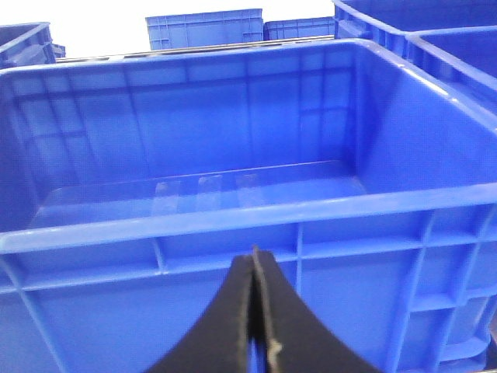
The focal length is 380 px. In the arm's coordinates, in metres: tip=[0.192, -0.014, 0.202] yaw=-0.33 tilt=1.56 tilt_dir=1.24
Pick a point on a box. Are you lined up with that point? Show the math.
Box: at (234, 214)
Where the gripper would land if lowered vertically: (259, 323)
Offset right in the image ≈ -0.010 m
Offset up in the image ≈ 0.064 m
Image right, in the arm's axes = (cos(yaw), sin(yaw)) = (cos(-0.33), sin(-0.33)) = (0.946, -0.324)
Image up, in the arm's axes = (-sin(yaw), cos(yaw)) = (0.324, 0.946)
Move = offset right × image right + offset up × image up = -0.010 × (0.946, -0.324) + 0.064 × (0.324, 0.946) = (0.011, 0.064) m
New position = tip + move = (0.192, -0.014) + (0.011, 0.064) = (0.203, 0.050) m
Distance to move = √(0.011² + 0.064²) = 0.065 m
Lined up (within 0.02 m)? 0.065 ≥ 0.02, so no
